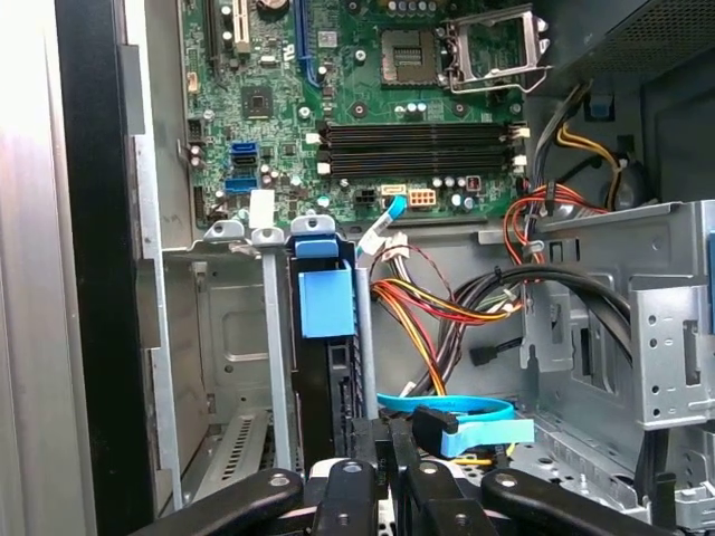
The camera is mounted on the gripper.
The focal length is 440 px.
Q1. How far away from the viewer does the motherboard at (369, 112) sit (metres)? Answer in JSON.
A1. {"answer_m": 0.315}

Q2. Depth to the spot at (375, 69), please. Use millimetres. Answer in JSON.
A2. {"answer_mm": 316}

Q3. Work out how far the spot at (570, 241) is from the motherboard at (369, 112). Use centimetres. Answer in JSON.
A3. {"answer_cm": 18.1}

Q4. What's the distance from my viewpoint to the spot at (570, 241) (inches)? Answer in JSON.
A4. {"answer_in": 13.3}

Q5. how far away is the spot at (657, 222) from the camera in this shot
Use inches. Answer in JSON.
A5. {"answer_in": 8.3}

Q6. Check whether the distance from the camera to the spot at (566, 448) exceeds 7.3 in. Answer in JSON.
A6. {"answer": true}

